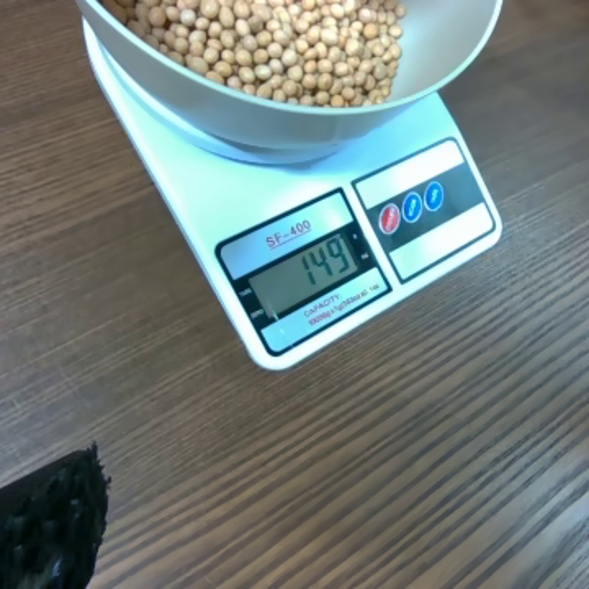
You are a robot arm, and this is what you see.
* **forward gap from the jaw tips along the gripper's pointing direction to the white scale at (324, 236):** 0.16 m.
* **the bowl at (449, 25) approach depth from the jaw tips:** 0.18 m.
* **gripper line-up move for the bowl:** 0.04 m right, then 0.08 m up.
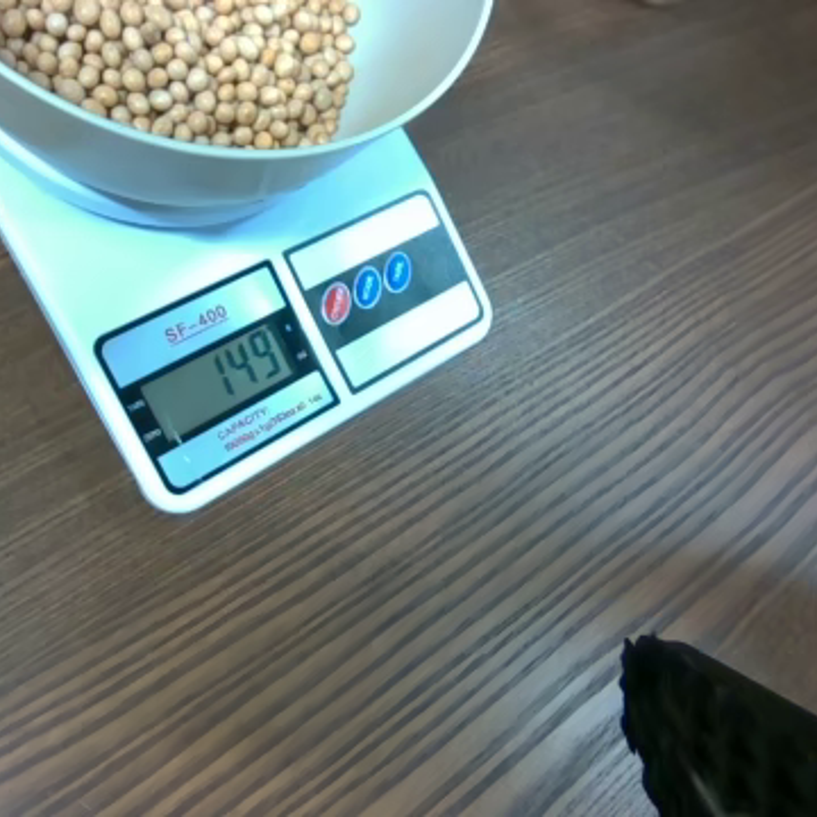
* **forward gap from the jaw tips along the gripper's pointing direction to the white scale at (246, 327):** 0.16 m.
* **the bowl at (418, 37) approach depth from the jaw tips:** 0.18 m.
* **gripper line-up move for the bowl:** 0.04 m right, then 0.08 m up.
